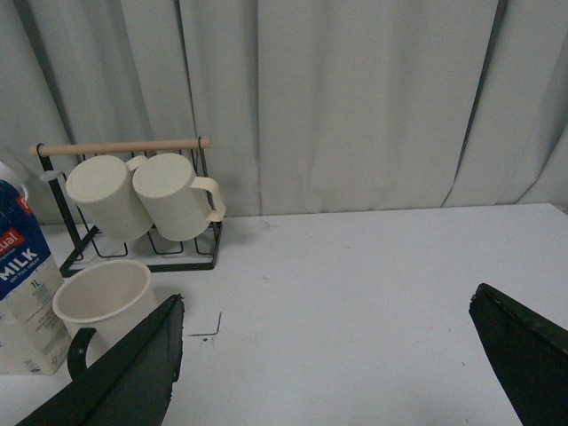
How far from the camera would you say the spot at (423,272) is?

The distance between the lens and the spot at (423,272) is 20.2 in.

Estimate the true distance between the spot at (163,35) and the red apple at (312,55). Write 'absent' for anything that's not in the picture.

absent

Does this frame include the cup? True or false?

True.

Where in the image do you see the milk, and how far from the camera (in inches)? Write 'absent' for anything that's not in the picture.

(27,293), 13.3 in

